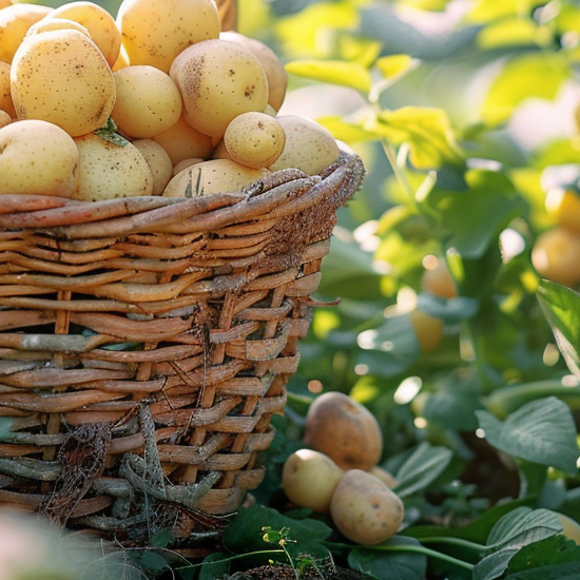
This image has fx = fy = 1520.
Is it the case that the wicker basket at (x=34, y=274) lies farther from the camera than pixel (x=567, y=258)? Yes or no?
no
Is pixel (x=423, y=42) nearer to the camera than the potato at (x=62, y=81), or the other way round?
the potato at (x=62, y=81)
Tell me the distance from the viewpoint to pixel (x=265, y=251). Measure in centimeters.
74.8cm
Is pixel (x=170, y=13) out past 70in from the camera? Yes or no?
no
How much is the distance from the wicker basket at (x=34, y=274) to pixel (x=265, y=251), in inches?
4.5in
